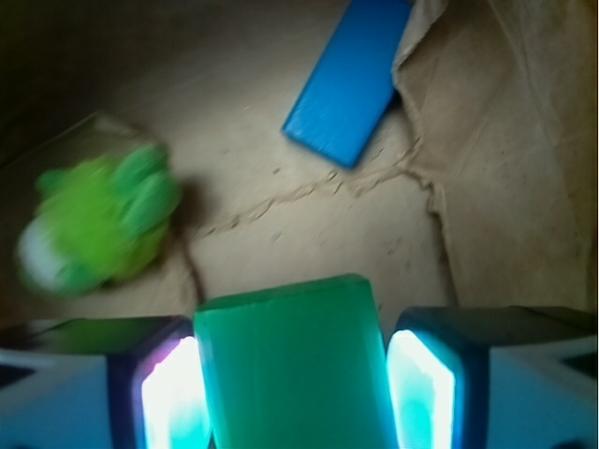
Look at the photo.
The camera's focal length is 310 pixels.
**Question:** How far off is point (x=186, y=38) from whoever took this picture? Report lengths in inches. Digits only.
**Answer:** 5.1

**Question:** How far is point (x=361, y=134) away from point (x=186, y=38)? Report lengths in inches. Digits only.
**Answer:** 3.4

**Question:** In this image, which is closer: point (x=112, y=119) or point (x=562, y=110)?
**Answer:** point (x=562, y=110)

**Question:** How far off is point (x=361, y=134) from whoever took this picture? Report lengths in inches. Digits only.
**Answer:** 4.8

